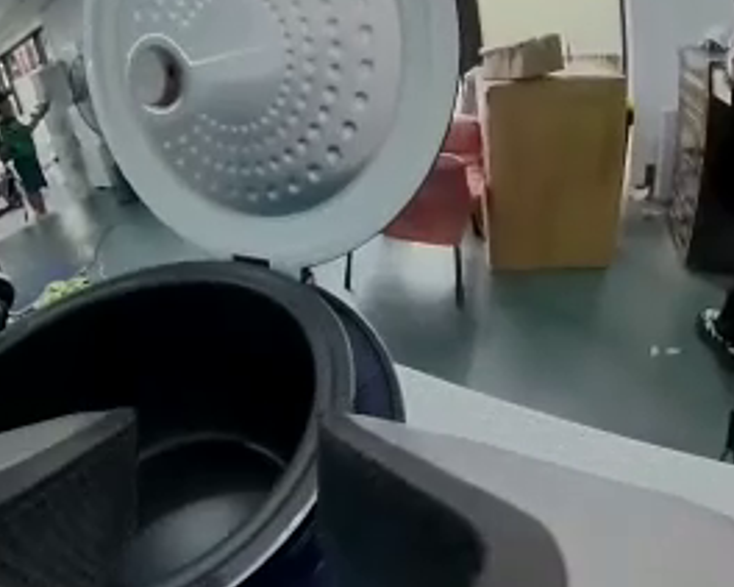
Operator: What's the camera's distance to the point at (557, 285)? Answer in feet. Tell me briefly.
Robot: 5.9 ft, roughly.
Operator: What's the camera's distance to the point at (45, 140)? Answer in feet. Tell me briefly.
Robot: 12.3 ft, roughly.
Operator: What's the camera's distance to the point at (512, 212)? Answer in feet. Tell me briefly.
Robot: 5.7 ft, roughly.
